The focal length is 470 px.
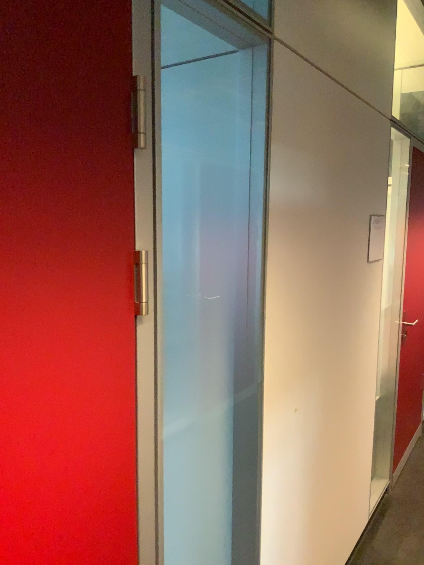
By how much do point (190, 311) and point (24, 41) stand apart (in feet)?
3.34

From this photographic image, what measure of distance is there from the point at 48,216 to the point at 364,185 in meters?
1.64

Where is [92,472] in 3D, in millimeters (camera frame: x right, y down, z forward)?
(-207, 342, 820)

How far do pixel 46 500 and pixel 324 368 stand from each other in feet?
4.14

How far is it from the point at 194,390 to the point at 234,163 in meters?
0.75

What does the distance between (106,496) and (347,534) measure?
1830mm

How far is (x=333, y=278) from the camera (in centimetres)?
181

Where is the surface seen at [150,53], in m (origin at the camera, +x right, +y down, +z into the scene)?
(-0.11, -0.41, 0.85)

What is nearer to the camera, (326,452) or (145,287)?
(145,287)

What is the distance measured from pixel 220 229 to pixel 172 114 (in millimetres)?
413

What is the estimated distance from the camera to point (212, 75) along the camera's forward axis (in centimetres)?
139

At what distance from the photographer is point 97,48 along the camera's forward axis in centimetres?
75

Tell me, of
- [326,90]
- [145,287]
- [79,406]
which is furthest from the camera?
[326,90]

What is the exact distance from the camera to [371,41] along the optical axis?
1962mm

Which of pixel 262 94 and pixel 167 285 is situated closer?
pixel 262 94

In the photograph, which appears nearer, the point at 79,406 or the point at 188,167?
the point at 79,406

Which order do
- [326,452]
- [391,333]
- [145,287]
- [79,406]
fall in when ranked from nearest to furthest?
[79,406] → [145,287] → [326,452] → [391,333]

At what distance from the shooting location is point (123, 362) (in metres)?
0.86

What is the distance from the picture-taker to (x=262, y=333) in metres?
1.33

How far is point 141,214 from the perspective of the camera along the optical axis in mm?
879

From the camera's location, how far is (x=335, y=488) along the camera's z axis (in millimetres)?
2033

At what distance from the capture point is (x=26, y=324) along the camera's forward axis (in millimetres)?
684

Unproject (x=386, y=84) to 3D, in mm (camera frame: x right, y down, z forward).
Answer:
(839, -921, 2246)
